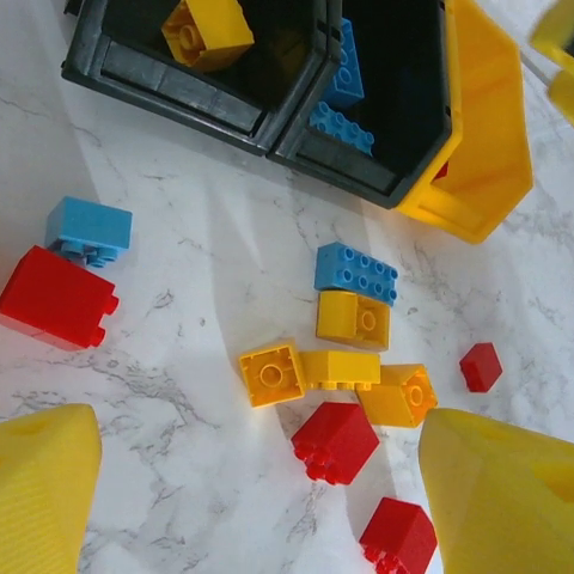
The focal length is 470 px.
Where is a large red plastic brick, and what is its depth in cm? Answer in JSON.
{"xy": [54, 301], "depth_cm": 19.5}
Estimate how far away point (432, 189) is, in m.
0.352
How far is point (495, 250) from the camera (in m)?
0.497
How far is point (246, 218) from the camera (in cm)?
30.4
